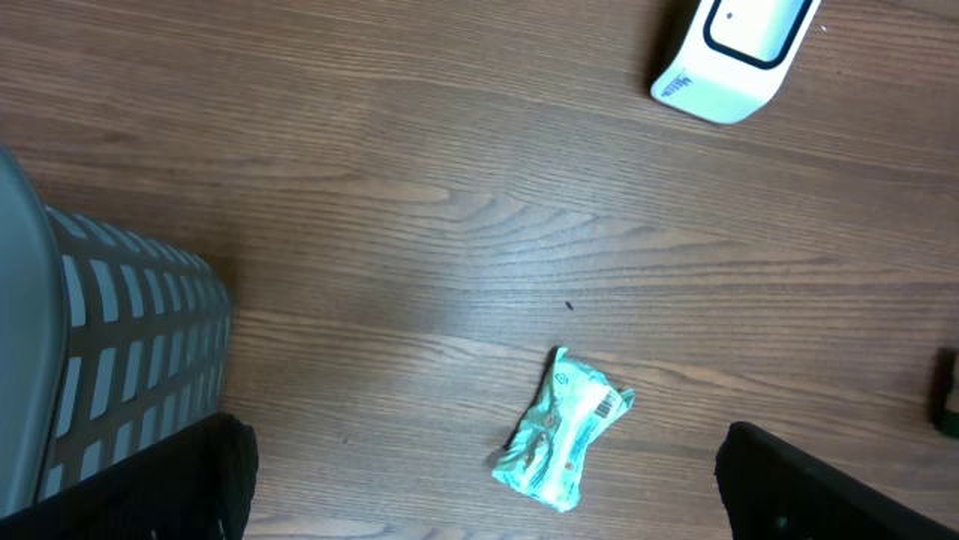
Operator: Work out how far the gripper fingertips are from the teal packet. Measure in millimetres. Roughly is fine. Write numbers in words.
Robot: Three hundred twenty millimetres.
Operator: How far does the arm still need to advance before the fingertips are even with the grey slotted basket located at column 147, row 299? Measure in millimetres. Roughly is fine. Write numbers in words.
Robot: One hundred twenty-two millimetres.
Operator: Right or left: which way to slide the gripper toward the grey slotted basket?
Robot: Left.
